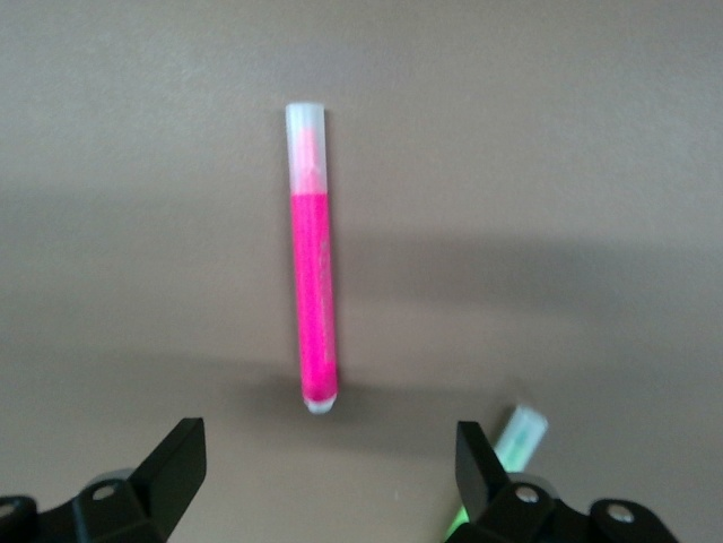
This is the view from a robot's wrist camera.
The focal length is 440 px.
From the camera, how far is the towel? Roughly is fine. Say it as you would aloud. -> Not in view
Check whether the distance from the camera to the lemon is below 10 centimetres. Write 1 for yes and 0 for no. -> Not in view
What's the camera depth reading for the green pen? Roughly is fine. Say it as you would aloud. -> Twenty-one centimetres
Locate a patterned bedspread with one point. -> Can't see any patterned bedspread
